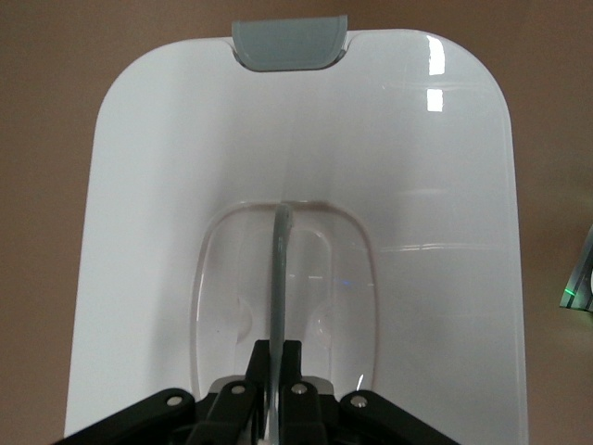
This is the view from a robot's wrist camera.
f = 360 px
1. Report the depth value at the spot at pixel (569, 83). Round it.
approximately 16 inches
2. distance camera the spot at pixel (155, 387)
Round it.
approximately 7 inches
3. Kindly provide the distance between the spot at pixel (194, 113) and the spot at pixel (567, 18). Round it.
approximately 17 inches
4. Report the depth value at the spot at pixel (80, 363). Round it.
approximately 7 inches
5. What's the distance from my viewpoint to the spot at pixel (194, 113)? Round it.
approximately 7 inches
6. depth from camera for the spot at pixel (384, 105)
Round it.
approximately 7 inches
